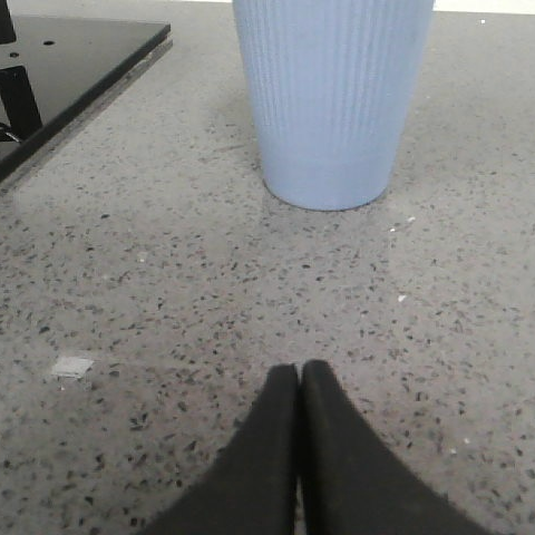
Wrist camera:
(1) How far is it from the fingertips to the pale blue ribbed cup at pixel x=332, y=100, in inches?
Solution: ~4.5 inches
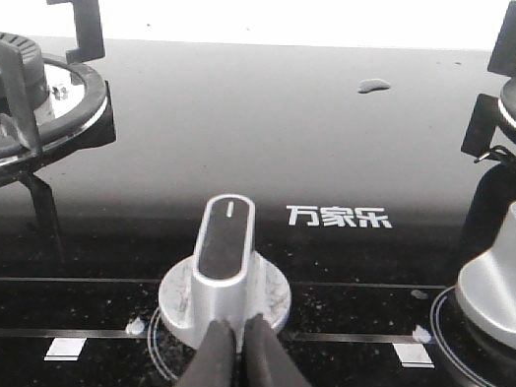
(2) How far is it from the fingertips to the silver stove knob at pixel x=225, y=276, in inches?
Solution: ~0.9 inches
